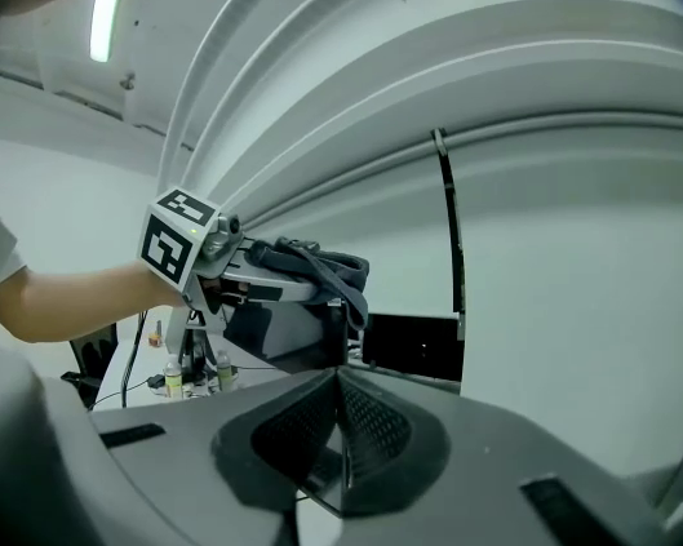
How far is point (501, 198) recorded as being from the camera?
435 millimetres

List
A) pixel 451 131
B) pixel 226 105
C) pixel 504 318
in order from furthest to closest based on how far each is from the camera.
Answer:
1. pixel 226 105
2. pixel 451 131
3. pixel 504 318

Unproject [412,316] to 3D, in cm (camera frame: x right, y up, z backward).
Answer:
(21.8, -13.5, -57.4)

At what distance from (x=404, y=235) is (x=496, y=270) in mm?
295

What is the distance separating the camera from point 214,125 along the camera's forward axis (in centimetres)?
71.0

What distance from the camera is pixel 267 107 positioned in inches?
28.58

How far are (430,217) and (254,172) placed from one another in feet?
3.41

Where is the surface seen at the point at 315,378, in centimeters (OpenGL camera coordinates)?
(-1.4, -5.6, -9.6)

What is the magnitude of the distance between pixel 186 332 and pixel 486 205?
111.5 cm

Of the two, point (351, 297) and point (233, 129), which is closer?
point (351, 297)

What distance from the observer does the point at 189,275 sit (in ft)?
0.49

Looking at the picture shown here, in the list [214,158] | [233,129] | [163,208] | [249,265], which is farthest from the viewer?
[214,158]

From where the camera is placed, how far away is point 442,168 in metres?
0.56

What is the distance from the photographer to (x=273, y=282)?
0.621 feet

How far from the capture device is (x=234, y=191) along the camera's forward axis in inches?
49.55

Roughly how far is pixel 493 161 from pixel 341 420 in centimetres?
70.9

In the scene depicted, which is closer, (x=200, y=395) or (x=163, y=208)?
(x=163, y=208)

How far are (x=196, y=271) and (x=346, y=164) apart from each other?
30.08 inches

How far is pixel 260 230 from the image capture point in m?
1.27

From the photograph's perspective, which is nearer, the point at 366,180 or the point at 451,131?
the point at 451,131

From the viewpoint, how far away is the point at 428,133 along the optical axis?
0.55m

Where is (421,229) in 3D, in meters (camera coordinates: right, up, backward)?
(0.254, 0.139, -0.586)

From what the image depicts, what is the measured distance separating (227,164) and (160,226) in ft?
4.16
